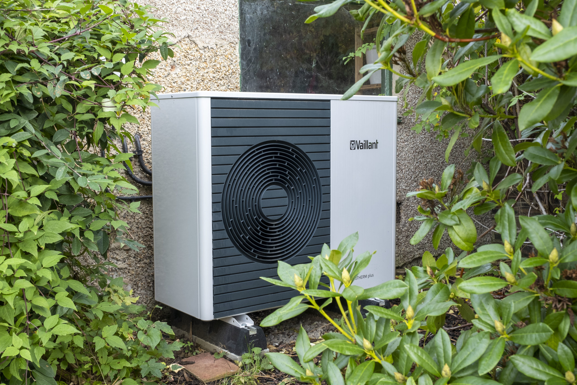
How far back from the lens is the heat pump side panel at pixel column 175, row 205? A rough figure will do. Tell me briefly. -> Roughly 2.4m from the viewpoint.
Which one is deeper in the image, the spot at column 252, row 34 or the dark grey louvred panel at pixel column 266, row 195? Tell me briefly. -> Looks like the spot at column 252, row 34.
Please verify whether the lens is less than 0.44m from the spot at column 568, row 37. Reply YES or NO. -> NO
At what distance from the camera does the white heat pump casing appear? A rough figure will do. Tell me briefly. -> That's 2.3m.
